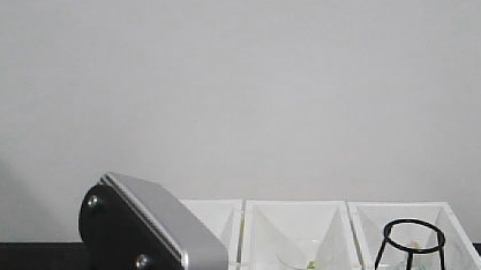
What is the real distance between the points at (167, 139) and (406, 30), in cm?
39.9
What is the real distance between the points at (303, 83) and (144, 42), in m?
0.244
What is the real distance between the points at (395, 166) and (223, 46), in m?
0.331
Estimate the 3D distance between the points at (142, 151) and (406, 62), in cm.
43.2
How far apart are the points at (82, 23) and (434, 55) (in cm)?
52.1
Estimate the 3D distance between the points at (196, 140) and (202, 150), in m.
0.019
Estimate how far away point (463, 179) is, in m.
0.931
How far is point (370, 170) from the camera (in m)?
0.919
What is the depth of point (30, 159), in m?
0.922
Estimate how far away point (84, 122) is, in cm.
88.9
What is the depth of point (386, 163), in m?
0.909
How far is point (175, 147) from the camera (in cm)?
90.3
